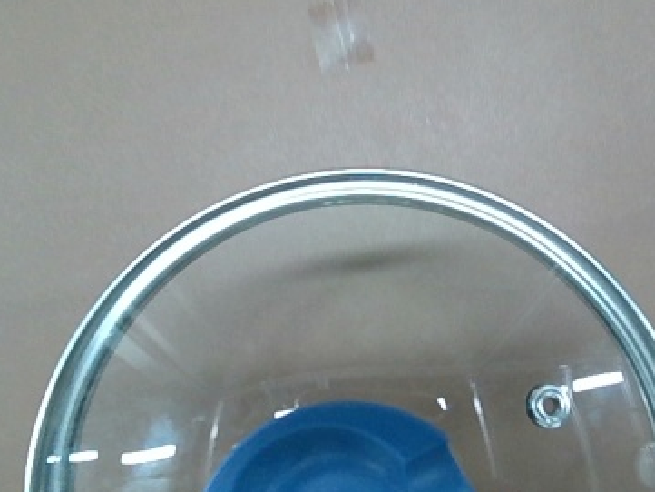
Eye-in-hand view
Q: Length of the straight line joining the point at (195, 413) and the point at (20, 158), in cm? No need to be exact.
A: 13
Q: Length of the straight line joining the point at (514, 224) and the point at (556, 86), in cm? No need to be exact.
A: 13
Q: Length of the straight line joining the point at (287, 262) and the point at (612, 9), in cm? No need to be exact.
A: 17
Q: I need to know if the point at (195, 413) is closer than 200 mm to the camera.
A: no
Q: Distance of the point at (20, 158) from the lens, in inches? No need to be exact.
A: 12
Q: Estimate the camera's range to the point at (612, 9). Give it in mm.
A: 286
